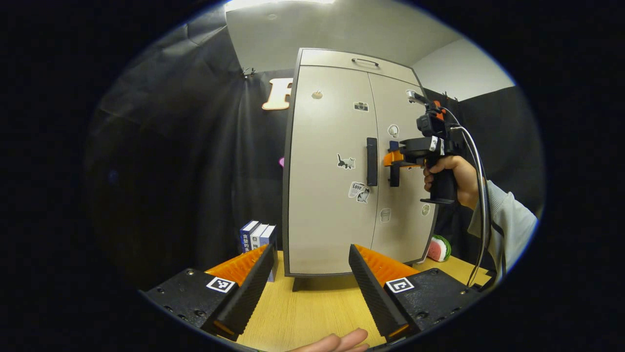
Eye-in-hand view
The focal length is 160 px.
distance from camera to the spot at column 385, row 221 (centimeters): 41.1
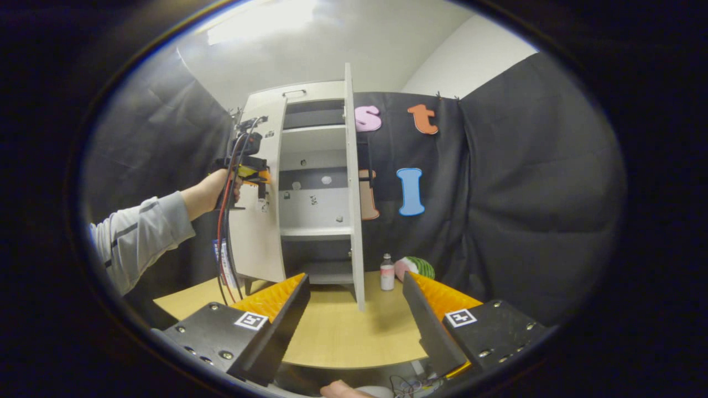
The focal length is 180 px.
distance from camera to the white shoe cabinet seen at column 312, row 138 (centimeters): 72.1
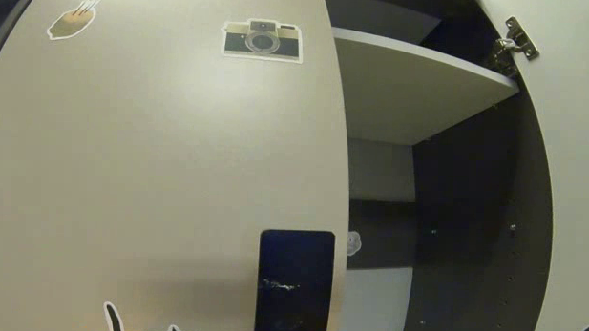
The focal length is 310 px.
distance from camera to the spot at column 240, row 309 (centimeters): 12.6
